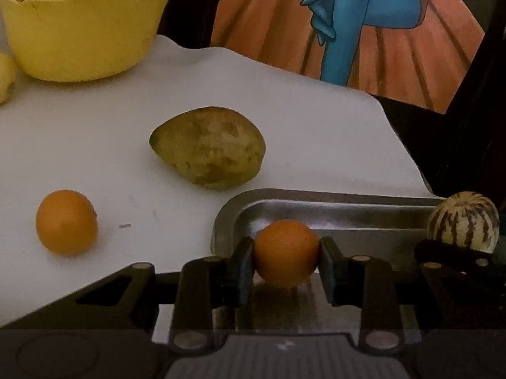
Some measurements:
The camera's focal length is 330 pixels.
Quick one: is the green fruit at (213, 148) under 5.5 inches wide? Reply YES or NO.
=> YES.
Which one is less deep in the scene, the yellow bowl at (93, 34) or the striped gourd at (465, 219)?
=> striped gourd
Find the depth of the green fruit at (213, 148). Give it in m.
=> 0.19
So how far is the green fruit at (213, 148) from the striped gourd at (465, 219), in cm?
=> 15
